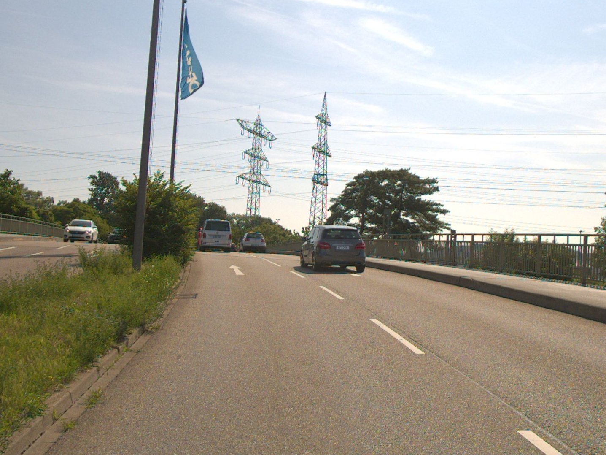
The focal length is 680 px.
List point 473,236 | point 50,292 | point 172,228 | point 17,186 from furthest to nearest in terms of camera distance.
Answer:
point 17,186, point 473,236, point 172,228, point 50,292

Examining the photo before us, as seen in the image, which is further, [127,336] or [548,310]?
[548,310]

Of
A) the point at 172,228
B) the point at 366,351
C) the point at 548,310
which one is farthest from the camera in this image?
the point at 172,228

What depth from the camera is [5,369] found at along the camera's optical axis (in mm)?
5941

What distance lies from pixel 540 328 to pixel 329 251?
40.0 feet

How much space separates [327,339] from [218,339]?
4.83 feet

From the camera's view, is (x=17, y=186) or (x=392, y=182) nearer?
(x=17, y=186)

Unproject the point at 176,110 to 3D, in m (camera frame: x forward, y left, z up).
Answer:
(31.96, 5.97, 5.23)

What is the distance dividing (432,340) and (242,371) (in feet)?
9.91

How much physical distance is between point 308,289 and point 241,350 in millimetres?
8093

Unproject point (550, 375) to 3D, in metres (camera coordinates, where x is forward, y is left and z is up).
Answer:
(7.09, -2.57, -1.46)

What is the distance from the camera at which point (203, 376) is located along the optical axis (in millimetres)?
7039

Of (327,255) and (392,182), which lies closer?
(327,255)

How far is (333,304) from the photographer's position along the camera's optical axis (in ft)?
43.8

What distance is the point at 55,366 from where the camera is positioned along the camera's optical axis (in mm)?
6221

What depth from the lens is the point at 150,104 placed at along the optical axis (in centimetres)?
1599

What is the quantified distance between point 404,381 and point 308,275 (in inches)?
559

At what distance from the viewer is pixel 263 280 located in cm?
1894

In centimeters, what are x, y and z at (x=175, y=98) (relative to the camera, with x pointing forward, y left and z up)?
(3190, 597, 576)

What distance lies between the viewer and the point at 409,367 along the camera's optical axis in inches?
294

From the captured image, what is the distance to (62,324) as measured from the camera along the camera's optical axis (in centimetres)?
820

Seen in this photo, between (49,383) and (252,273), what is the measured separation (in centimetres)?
1588

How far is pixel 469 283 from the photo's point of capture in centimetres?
1683
